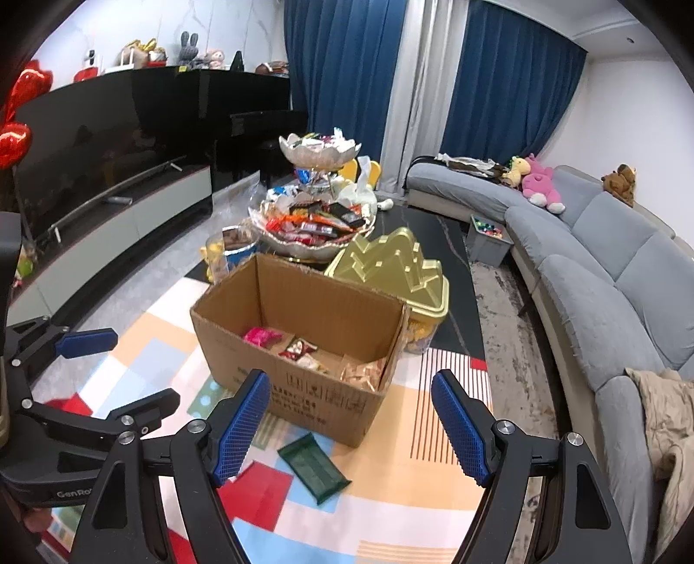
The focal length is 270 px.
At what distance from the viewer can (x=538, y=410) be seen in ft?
2.61

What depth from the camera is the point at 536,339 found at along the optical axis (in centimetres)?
109.9

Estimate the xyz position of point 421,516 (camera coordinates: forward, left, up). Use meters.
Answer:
(0.249, -0.091, -0.277)

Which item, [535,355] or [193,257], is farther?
[193,257]

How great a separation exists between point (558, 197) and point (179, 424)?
8.206 feet

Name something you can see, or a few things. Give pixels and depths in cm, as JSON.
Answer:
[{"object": "dark green wrapper", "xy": [314, 467], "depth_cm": 28.5}]

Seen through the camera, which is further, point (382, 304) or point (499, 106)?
point (499, 106)

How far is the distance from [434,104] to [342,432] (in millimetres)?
2668

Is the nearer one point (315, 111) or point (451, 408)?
point (451, 408)

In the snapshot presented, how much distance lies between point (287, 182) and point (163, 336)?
2.27 meters

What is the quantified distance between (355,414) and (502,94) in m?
2.82

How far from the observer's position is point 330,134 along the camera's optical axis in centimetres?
226.4

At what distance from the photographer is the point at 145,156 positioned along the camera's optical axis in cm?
114.0

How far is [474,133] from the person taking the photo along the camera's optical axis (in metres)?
1.99

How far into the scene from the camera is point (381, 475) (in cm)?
29.4

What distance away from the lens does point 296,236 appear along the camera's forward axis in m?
0.53

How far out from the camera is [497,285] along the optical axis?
141.7 centimetres

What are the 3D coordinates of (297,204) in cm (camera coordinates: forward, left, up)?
(63.8, 13.5, 23.7)
